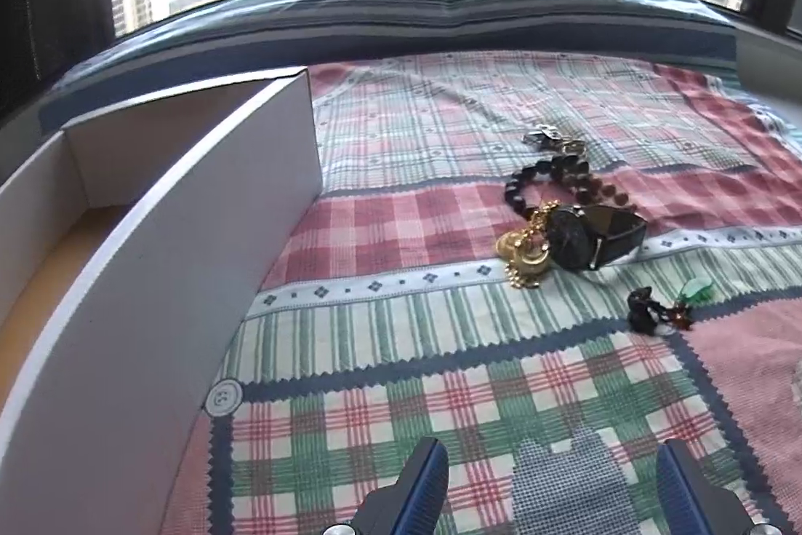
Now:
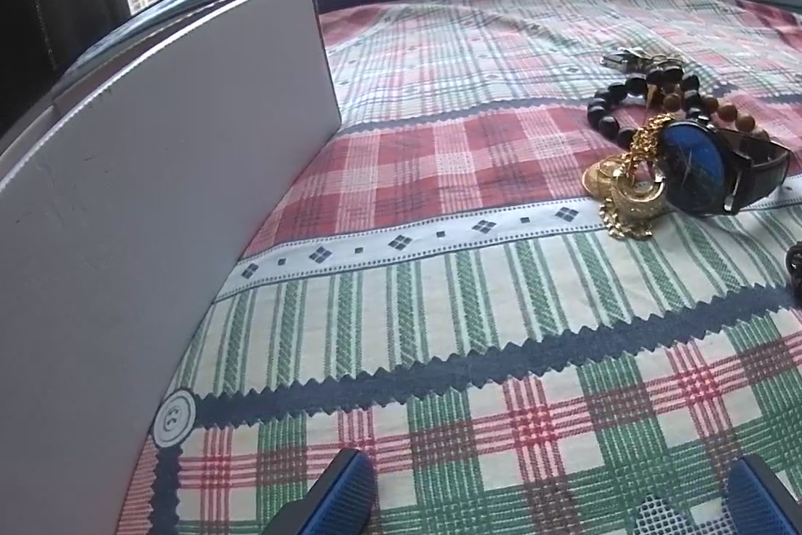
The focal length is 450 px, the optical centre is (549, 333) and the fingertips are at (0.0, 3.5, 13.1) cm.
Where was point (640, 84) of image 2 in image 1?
[547, 166]
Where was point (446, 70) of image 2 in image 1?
[401, 143]
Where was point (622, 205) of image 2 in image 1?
[520, 265]
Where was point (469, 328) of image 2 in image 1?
[422, 342]
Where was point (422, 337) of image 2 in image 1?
[393, 347]
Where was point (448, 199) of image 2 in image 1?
[406, 256]
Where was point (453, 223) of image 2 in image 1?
[410, 274]
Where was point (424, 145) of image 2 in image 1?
[387, 212]
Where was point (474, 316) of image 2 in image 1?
[425, 335]
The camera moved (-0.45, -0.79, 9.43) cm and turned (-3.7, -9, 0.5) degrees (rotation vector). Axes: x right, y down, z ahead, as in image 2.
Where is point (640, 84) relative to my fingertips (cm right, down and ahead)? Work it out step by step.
Match in image 1: (547, 166)
Lens distortion: too large to triangulate
Depth by eye: about 23.1 cm
Right of the camera: about 5.4 cm
Down from the camera: about -14.5 cm
From the fingertips = (right, down, depth) - fingertips = (5.4, -14.5, 23.1) - (0.0, 3.5, 13.1) = (5.4, -18.0, 10.0) cm
Would closing now pinch that exact spot? no
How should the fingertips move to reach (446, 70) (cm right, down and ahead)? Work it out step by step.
Match in image 1: (401, 143)
Lens distortion: too large to triangulate
Depth by eye: about 27.0 cm
Right of the camera: about -7.1 cm
Down from the camera: about -18.3 cm
From the fingertips = (right, down, depth) - fingertips = (-7.1, -18.3, 27.0) - (0.0, 3.5, 13.1) = (-7.1, -21.8, 13.9) cm
Would closing now pinch that exact spot? no
